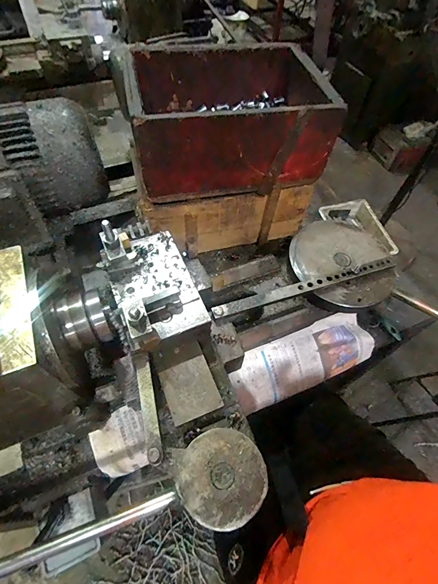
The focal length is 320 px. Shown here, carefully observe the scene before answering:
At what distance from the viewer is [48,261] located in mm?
609

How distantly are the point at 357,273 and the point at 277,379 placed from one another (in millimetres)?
236

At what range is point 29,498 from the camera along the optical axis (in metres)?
0.504

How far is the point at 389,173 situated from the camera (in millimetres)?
2185

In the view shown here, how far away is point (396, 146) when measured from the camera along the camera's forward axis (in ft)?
7.086

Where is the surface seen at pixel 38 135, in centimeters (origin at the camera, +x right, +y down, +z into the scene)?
(-29.5, -25.7, 52.4)

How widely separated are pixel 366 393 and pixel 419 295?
0.699 m

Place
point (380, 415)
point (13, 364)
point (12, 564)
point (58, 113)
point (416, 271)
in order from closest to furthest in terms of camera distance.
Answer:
point (13, 364) → point (12, 564) → point (58, 113) → point (380, 415) → point (416, 271)

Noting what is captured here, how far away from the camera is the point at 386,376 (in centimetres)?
140.3

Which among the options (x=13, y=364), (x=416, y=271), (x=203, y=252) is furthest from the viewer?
(x=416, y=271)

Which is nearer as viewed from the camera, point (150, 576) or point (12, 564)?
point (12, 564)

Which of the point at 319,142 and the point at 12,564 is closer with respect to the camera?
the point at 12,564

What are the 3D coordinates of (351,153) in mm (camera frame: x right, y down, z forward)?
(927, -966, 2240)

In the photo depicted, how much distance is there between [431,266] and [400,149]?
0.933 m

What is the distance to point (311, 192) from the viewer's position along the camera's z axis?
0.858m

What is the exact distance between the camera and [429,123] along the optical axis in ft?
7.046

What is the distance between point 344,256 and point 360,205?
298mm

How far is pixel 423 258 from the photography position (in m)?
1.749

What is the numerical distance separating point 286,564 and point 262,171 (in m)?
0.609

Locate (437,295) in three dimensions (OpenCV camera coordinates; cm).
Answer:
(114.0, 1.7, 167.2)

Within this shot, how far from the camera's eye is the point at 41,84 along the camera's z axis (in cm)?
102.5

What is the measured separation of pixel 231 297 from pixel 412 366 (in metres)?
1.171

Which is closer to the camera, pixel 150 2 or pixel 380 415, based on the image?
pixel 150 2
